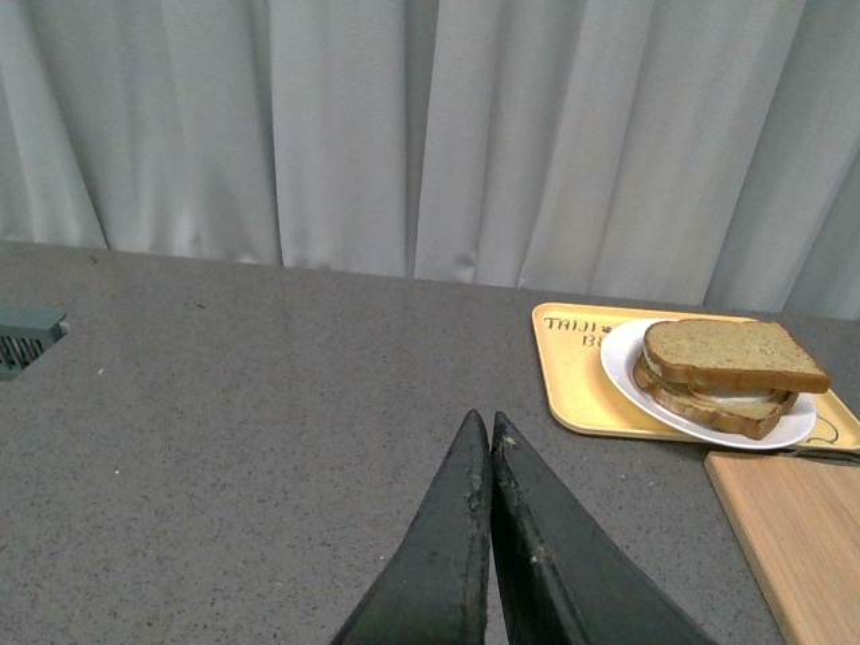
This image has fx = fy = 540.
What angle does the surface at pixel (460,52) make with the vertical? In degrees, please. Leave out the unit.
2
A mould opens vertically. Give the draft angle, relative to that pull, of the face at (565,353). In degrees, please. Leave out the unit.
89
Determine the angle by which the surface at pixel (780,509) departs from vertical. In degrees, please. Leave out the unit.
89
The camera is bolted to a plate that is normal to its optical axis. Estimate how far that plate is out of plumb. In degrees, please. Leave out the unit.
32
